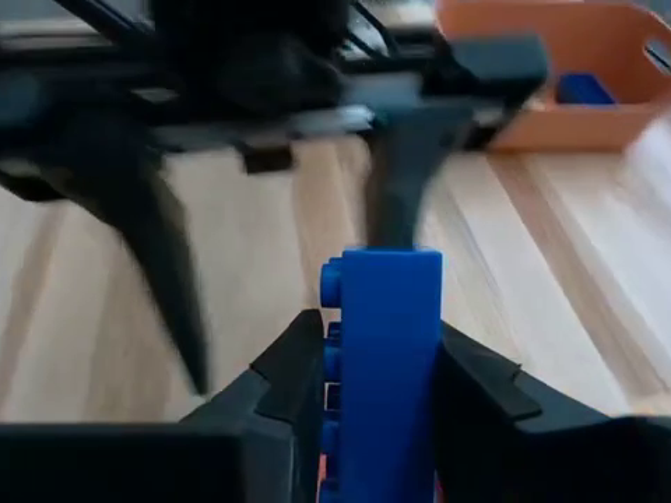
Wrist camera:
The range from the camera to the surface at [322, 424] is 0.087 m.
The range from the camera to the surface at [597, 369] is 0.274 m.
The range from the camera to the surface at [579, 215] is 0.359 m.
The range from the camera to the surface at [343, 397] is 0.087 m.
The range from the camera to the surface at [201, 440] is 0.034 m.
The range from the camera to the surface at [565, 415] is 0.061 m.
